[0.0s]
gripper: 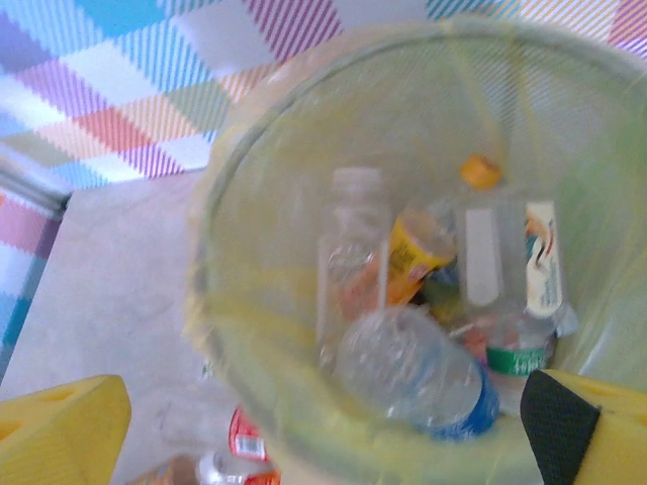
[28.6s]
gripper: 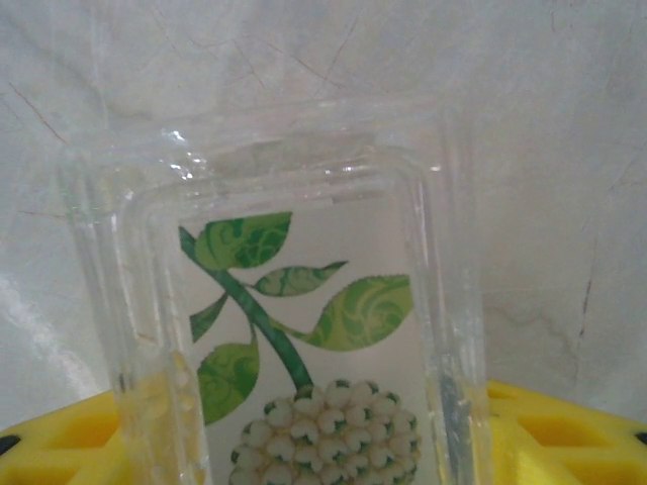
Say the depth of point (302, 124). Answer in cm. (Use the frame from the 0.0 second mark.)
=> roughly 28.6 centimetres
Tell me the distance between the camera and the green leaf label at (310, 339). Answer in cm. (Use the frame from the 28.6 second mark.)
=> roughly 6.1 centimetres
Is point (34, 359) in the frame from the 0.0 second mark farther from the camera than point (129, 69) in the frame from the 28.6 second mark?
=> yes
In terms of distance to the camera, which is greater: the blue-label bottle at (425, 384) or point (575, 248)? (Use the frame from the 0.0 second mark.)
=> point (575, 248)
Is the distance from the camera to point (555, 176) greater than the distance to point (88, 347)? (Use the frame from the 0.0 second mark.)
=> no
